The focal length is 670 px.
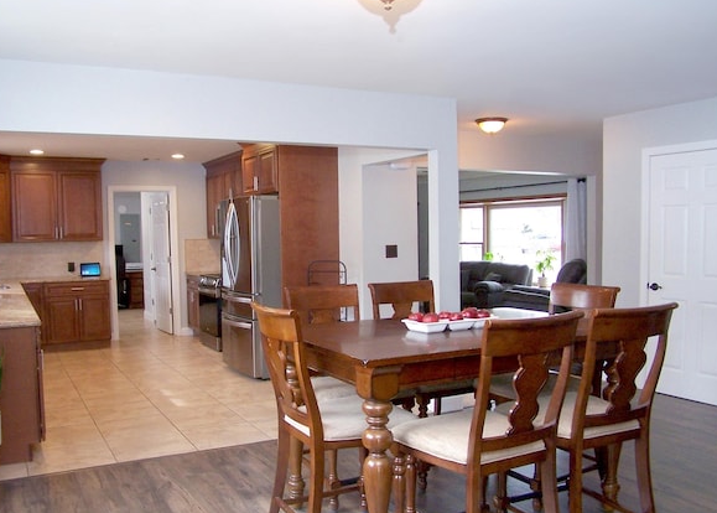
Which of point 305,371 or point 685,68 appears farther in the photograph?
point 685,68

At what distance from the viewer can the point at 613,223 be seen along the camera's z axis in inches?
222

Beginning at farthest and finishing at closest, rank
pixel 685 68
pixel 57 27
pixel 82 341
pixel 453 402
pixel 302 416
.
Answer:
pixel 82 341, pixel 453 402, pixel 685 68, pixel 57 27, pixel 302 416

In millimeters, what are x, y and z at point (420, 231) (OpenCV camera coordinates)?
(1018, -416, 10946)

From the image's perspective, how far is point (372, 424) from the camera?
95.8 inches

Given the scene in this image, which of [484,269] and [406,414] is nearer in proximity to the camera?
[406,414]

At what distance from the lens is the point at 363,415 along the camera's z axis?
8.90 feet

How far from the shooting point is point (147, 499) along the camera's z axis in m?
3.29

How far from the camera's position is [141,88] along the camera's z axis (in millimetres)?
3838

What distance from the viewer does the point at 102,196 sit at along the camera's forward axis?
26.7ft

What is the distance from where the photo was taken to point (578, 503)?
2.53 meters

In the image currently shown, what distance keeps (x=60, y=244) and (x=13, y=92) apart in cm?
490

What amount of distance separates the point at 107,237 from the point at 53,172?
96cm

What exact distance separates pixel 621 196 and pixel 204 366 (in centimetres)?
419

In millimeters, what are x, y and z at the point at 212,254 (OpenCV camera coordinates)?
(-1909, -23, 8687)

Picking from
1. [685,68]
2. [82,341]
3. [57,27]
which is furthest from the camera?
[82,341]

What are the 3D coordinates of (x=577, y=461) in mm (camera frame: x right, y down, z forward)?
(833, 779, 2517)

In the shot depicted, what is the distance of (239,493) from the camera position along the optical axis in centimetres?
336

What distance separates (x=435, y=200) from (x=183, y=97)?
73.5 inches

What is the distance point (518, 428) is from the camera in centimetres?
234

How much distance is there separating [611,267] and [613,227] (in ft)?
1.11

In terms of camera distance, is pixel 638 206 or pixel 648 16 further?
pixel 638 206

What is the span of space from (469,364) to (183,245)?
21.6 ft
